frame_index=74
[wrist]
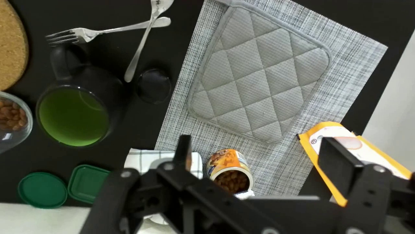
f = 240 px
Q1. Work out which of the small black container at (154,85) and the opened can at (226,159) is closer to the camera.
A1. The small black container, it seems.

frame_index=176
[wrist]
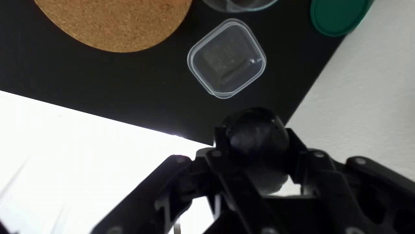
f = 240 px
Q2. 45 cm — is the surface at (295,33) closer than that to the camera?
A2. Yes

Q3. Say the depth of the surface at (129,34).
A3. The depth is 29.6 cm.

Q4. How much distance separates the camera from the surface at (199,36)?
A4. Approximately 32.2 cm.

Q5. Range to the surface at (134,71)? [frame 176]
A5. Close to 32.9 cm.

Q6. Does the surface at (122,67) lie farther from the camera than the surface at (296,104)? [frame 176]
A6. No

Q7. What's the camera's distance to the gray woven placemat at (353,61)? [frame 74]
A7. It's roughly 41.6 cm from the lens.

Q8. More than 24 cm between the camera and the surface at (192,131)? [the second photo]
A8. Yes

